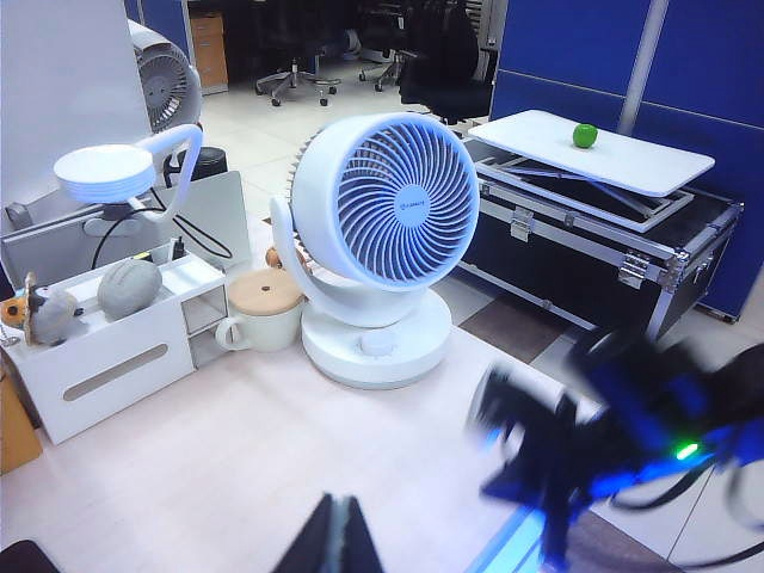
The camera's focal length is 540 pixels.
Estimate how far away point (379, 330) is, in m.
0.697
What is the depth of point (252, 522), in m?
0.534
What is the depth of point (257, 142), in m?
3.594
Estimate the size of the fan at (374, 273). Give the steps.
True size ≈ 32.7 cm
Opposite edges: (374, 115), (374, 387)
Size in pixels = 387 - 115 = 272 px
